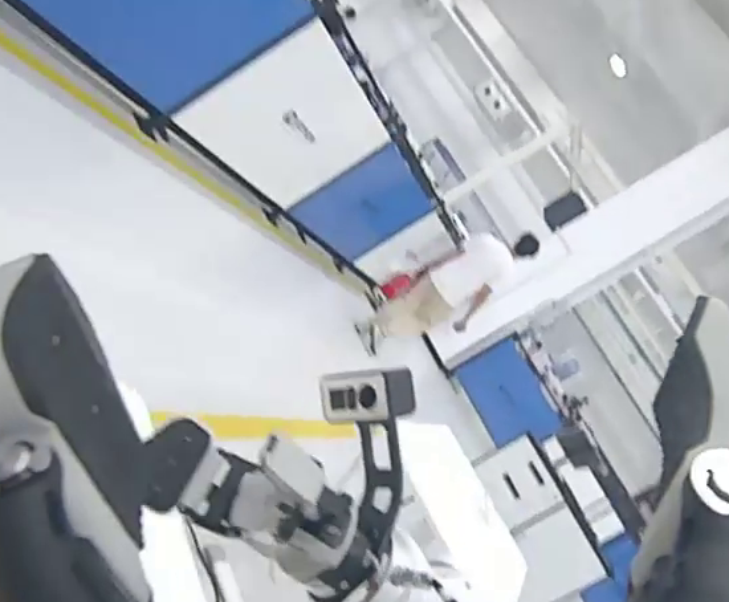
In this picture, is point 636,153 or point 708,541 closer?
point 708,541

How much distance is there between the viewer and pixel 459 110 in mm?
6376

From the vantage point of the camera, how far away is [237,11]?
9.086 feet

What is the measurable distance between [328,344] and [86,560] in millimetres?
3987

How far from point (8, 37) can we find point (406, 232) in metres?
3.504

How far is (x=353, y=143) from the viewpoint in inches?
156.67

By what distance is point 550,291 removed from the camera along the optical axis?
18.390 feet

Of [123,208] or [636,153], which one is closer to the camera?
[123,208]

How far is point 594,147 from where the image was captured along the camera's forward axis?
6432 millimetres

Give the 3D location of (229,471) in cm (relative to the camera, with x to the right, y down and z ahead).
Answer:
(-8.8, 11.2, 42.3)

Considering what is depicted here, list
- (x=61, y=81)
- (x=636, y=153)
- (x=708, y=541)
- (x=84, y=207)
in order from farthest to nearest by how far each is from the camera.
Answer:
(x=636, y=153) → (x=61, y=81) → (x=84, y=207) → (x=708, y=541)

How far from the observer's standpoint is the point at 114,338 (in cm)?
198.3

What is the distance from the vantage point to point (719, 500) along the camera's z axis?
0.078 m

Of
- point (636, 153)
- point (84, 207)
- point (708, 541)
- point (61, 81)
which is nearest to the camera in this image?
point (708, 541)

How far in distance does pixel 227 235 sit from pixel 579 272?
3.350 m

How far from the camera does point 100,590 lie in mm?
76

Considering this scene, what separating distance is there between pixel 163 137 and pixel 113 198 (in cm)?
87.9

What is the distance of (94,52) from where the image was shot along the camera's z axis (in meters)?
2.638

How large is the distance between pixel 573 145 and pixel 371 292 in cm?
271.5

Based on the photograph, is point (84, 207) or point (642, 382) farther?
point (642, 382)

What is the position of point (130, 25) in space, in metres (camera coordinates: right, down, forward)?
(-0.986, -1.161, 2.613)

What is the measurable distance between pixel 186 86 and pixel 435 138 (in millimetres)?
3740

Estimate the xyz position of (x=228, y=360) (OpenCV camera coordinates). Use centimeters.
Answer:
(-55.6, 24.2, 264.2)
